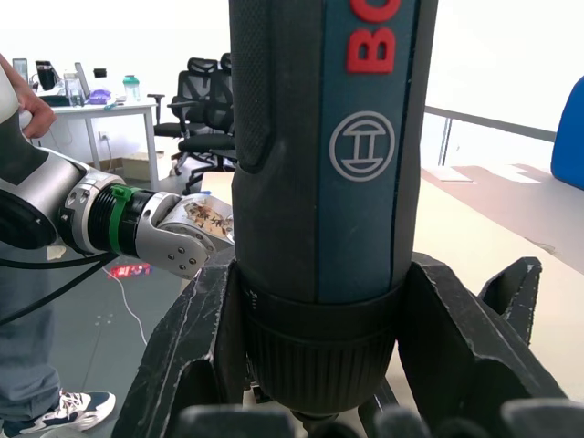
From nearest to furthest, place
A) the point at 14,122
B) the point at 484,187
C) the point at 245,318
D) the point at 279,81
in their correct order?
the point at 279,81
the point at 245,318
the point at 14,122
the point at 484,187

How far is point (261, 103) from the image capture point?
2.38 inches

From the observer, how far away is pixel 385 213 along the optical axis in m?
0.064

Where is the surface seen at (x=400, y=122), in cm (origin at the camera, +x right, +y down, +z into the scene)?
(1.8, -1.6, 6.0)

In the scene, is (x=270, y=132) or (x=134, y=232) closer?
(x=270, y=132)

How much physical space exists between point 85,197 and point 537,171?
788 mm

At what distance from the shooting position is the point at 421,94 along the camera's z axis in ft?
0.203

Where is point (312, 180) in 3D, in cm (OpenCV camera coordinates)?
(0.3, -0.6, 6.1)

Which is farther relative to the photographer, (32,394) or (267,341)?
(32,394)

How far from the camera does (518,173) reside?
0.695 metres

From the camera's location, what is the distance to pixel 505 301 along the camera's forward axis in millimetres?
110

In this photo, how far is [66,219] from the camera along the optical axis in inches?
10.29

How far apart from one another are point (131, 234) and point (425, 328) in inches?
9.41

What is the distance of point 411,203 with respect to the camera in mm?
67

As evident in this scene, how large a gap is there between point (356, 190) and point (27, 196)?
272 millimetres

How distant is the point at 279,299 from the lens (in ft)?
0.228

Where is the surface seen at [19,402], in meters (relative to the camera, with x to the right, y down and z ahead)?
(-0.649, 0.443, 0.840)

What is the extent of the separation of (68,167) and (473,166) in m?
0.725

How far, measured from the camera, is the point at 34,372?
32.46 inches

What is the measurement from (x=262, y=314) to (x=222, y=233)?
193 mm

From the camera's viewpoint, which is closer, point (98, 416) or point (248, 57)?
point (248, 57)

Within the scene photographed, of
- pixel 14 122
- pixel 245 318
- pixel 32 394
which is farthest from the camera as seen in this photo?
pixel 32 394
